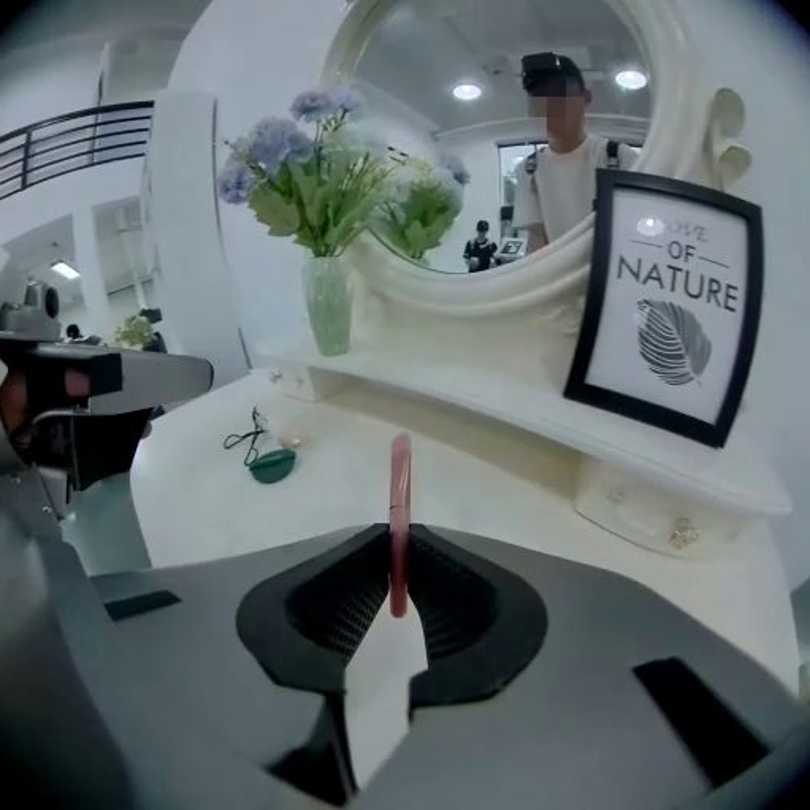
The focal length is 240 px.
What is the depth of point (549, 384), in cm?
21.7
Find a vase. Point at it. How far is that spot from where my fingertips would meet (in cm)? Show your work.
Where the fingertips would meet: at (391, 520), depth ≈ 10.7 cm
Vase: at (325, 276), depth ≈ 26.0 cm
Forward = object depth - fingertip depth = 26.0 - 10.7 = 15.3 cm
Right of the fingertips ≈ -9.0 cm
Down from the fingertips ≈ -21.0 cm
Total distance = √(forward² + right² + down²) = √(15.3² + (-9.0)² + (-21.0)²) = 27.5 cm
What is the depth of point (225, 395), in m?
0.45
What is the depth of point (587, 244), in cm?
16.2
